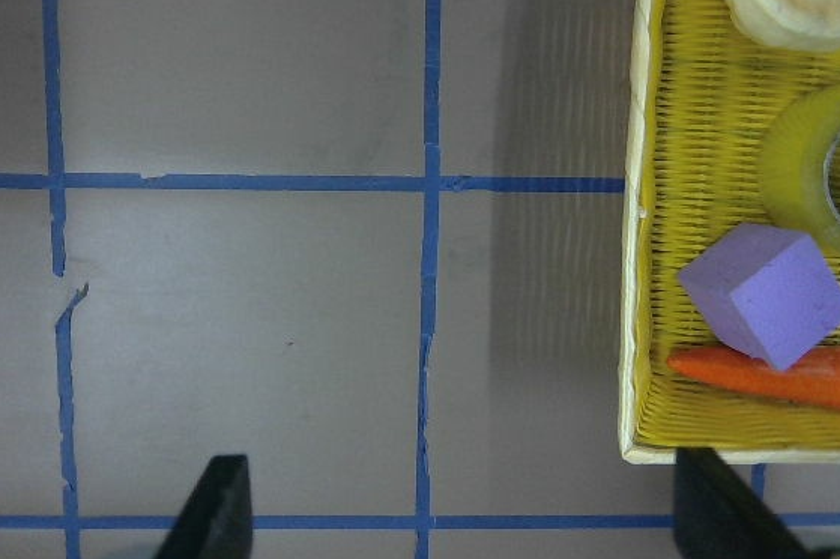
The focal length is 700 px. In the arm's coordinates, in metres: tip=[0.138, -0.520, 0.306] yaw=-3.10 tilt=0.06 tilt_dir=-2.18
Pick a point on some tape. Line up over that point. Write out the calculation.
Tape: at (801, 142)
Going straight down, the gripper lands at: (412, 277)
Offset right in the picture ≈ 0.233 m
Offset up in the picture ≈ 0.081 m
Picture right, in the arm's axes = (cos(yaw), sin(yaw)) = (cos(-3.10), sin(-3.10)) = (-0.999, -0.042)
Picture up, in the arm's axes = (-sin(yaw), cos(yaw)) = (0.042, -0.999)
Move = offset right × picture right + offset up × picture up = 0.233 × (-0.999, -0.042) + 0.081 × (0.042, -0.999) = (-0.229, -0.091) m
Goal = tip + move = (0.138, -0.520) + (-0.229, -0.091) = (-0.091, -0.611) m
Distance to move = √((-0.229)² + (-0.091)²) = 0.246 m
Lined up already (within 0.02 m)? 0.246 ≥ 0.02, so no
